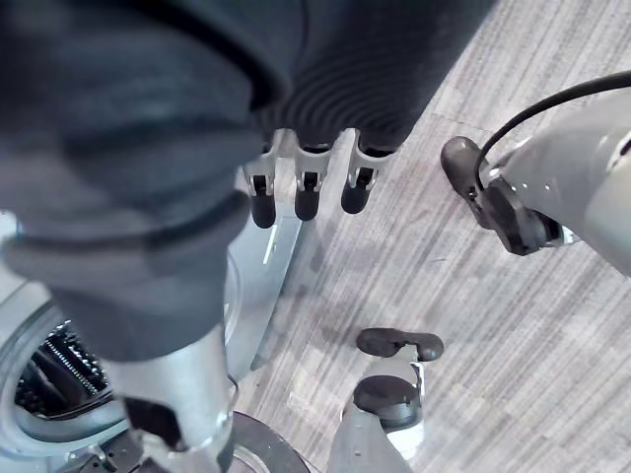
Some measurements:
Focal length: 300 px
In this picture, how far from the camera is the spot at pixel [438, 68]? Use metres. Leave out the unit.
0.070
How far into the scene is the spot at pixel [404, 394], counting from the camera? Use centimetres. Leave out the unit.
38.6
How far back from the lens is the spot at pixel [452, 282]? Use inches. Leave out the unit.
24.9
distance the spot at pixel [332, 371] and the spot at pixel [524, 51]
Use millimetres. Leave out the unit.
799
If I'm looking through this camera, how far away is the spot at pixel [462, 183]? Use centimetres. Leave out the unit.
56.6
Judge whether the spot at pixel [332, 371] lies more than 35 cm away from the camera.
yes
